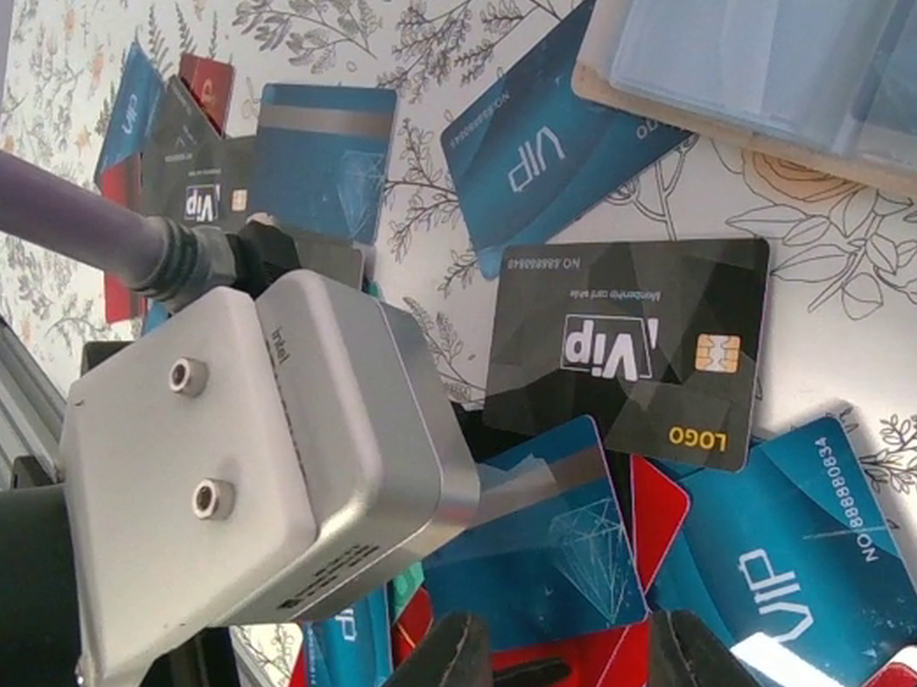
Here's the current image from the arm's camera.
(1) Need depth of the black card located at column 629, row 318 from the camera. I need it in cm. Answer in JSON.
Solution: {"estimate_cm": 19.4}
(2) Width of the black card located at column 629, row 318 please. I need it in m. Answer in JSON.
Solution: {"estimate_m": 0.054}
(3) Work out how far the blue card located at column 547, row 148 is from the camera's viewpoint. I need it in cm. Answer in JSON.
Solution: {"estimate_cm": 21.6}
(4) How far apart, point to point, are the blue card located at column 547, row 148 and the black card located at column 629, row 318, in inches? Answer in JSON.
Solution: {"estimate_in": 2.3}
